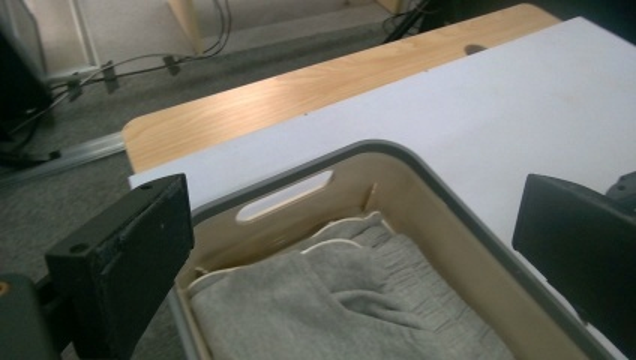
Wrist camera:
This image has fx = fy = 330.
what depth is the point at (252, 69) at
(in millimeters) Approx. 1549 mm
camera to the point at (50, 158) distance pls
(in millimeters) Approx. 1158 mm
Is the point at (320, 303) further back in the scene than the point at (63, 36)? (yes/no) No
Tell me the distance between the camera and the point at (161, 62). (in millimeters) Approx. 1539 mm
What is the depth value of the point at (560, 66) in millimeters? Approx. 506 mm
